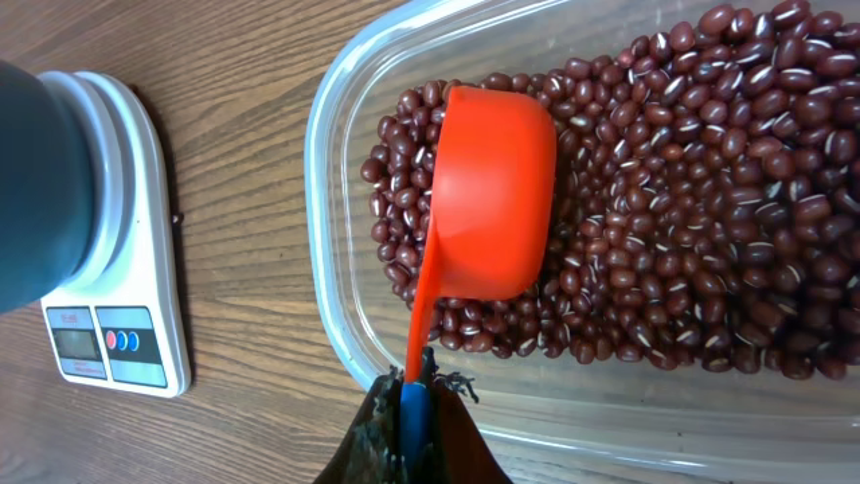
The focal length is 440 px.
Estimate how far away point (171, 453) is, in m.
0.304
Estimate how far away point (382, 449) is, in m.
0.062
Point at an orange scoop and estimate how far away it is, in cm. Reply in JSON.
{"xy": [493, 174], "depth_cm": 11.2}
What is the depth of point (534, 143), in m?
0.115
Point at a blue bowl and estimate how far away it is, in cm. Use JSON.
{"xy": [46, 170], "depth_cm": 22.6}
